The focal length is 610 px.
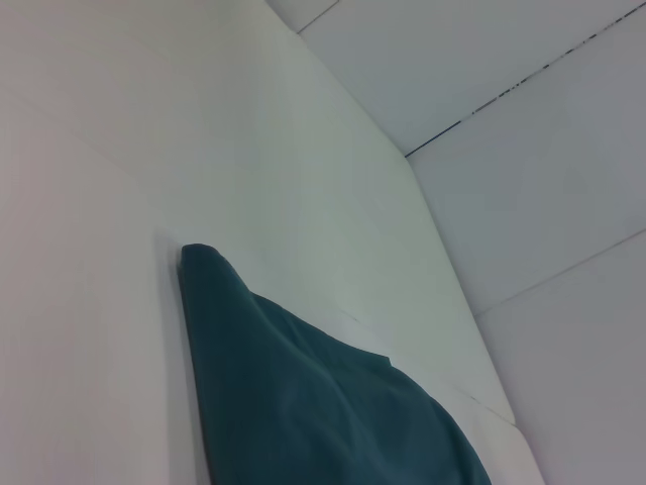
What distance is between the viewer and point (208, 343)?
0.345 m

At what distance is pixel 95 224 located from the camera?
332 millimetres

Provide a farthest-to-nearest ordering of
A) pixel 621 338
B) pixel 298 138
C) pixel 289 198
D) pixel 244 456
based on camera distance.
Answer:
pixel 621 338
pixel 298 138
pixel 289 198
pixel 244 456

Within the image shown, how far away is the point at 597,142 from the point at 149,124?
2.764ft

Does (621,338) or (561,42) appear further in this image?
(561,42)

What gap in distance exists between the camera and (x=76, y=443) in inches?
9.93

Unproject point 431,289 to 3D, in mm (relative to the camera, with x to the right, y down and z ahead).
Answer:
(165, 62, 882)

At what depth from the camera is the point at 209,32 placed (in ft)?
2.116

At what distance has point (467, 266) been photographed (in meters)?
1.084

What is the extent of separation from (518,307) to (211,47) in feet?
2.097

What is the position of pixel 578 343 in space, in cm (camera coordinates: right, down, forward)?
(38.5, 14.2, 91.1)

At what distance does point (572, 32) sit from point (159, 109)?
904 millimetres

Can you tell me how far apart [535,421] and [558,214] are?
0.340 metres

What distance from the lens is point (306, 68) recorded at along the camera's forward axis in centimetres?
92.7

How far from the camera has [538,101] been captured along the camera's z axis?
44.80 inches

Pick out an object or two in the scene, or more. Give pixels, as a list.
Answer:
- shirt (303, 404)

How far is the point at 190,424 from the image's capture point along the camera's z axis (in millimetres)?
315

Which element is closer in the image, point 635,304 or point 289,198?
point 289,198
